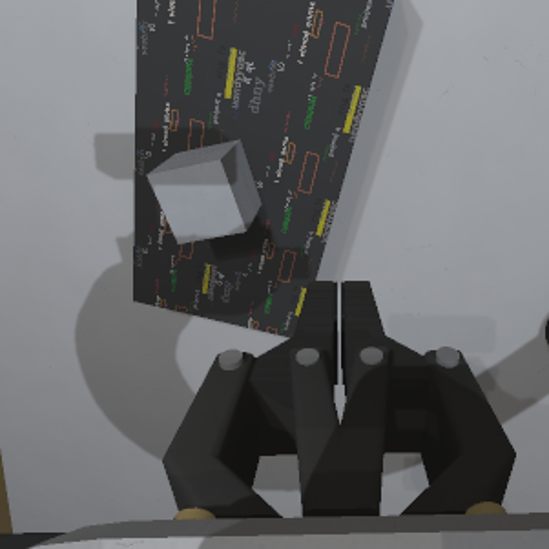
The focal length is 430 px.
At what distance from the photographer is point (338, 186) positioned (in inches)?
10.62

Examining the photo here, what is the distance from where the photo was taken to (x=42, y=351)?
0.473 m

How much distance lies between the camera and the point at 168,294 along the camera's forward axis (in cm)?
34.1

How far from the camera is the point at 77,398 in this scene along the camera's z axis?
0.504 meters

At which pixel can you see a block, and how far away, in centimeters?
(207, 192), 24.3 centimeters

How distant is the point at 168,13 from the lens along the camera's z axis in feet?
0.790

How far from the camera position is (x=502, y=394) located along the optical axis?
1.301ft

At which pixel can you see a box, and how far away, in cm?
(258, 79), 24.7 cm

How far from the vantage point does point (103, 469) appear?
0.569m
